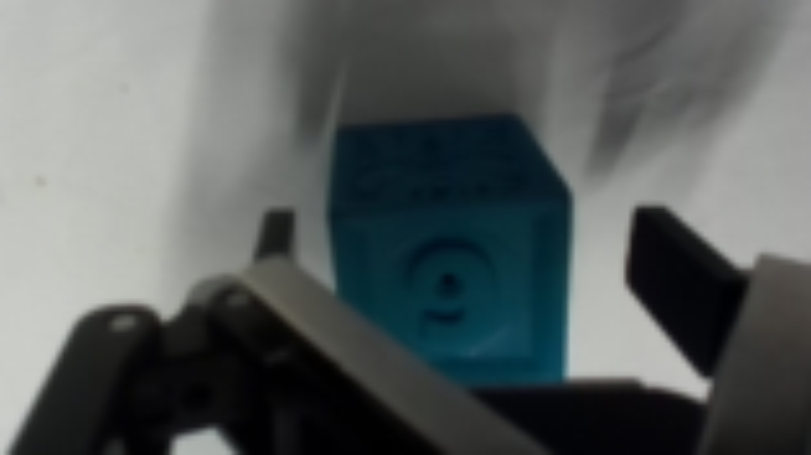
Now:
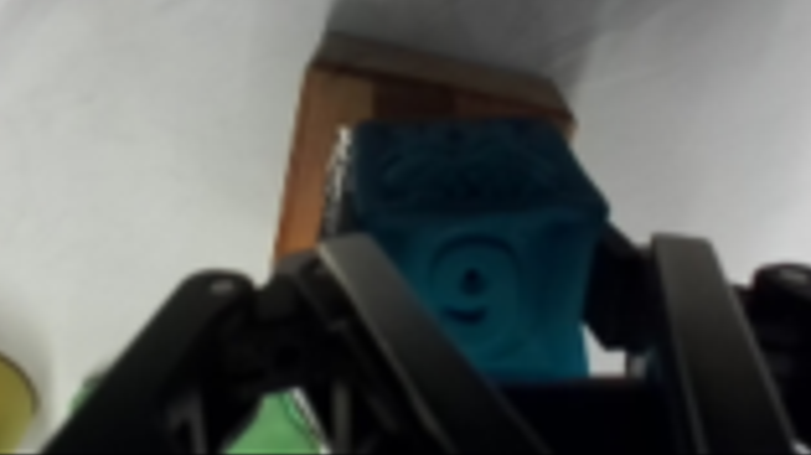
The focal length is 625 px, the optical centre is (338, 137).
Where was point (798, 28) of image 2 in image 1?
out of view
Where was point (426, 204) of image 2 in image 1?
moved
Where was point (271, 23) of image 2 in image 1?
out of view
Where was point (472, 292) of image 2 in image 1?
moved
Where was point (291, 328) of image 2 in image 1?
on the gripper
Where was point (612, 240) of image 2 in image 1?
on the gripper
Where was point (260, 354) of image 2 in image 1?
on the gripper
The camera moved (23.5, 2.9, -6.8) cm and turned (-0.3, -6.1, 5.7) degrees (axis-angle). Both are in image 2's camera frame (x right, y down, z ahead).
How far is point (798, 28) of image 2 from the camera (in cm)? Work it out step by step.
Match in image 1: out of view, so can't triangulate
Depth by eye: about 21.0 cm
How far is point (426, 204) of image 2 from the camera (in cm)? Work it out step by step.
Match in image 1: it moved, so can't triangulate
Depth by eye: about 13.5 cm
